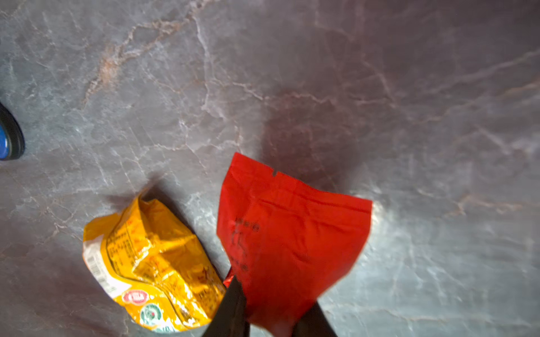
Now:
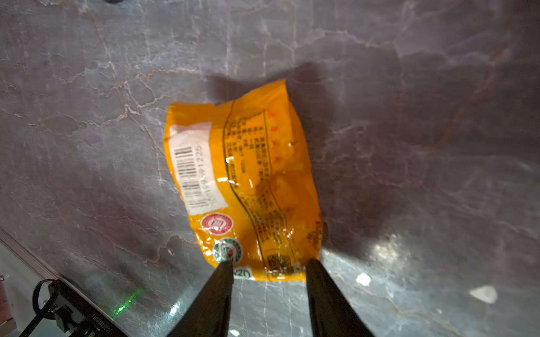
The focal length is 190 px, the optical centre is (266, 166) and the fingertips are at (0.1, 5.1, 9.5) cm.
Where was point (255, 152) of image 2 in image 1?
[125, 250]
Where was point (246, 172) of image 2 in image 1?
[123, 264]
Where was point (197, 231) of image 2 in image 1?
[126, 306]
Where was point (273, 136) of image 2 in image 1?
[133, 236]
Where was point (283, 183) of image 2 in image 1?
[160, 259]
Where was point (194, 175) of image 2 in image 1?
[100, 273]
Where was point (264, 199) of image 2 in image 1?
[147, 275]
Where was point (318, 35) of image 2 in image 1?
[146, 150]
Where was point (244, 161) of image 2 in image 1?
[120, 257]
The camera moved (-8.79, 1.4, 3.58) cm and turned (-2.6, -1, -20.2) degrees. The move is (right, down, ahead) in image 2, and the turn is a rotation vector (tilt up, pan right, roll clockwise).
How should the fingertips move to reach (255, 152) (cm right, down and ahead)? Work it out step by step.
In image 1: (125, 250)
Lens distortion: small
Corrected for the turn = (125, 250) rotated by (2.6, 1, 20.2) degrees = (114, 188)
Parallax in x = 114 - 255 = -141 px
Pixels from centre = 114 - 266 = -152 px
Depth = (focal length * move right - pixels from centre * move ahead) / parallax = (190 * (-8.79) - (-152) * 3.58) / (-141) = (-1670.1 - (-544.16)) / (-141) = -1125.94 / (-141) = 8.0 cm
Right of the camera = (x - centre x) * depth / focal length = (255 - 266) * 8.0 / 190 = -0.5 cm
Down from the camera = (y - centre y) * depth / focal length = (152 - 166) * 8.0 / 190 = -0.6 cm
From the fingertips = (right, down, depth) - fingertips = (-0.5, -0.6, 8.0) - (0.1, 5.1, 9.5) = (-0.6, -5.7, -1.5) cm
Between the fingers? no
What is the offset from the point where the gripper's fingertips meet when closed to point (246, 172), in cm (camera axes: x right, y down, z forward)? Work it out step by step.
In image 1: (123, 264)
Lens distortion: small
Corrected for the turn = (123, 264) rotated by (2.6, 1, 20.2) degrees = (108, 200)
Parallax in x = 108 - 246 = -138 px
Pixels from centre = 108 - 266 = -158 px
Depth = (focal length * move right - pixels from centre * move ahead) / parallax = (190 * (-8.79) - (-158) * 3.58) / (-138) = (-1670.1 - (-565.64)) / (-138) = -1104.46 / (-138) = 8.0 cm
Right of the camera = (x - centre x) * depth / focal length = (246 - 266) * 8.0 / 190 = -0.8 cm
Down from the camera = (y - centre y) * depth / focal length = (172 - 166) * 8.0 / 190 = 0.3 cm
From the fingertips = (right, down, depth) - fingertips = (-0.8, 0.3, 8.0) - (0.1, 5.1, 9.5) = (-0.9, -4.8, -1.5) cm
Between the fingers? no
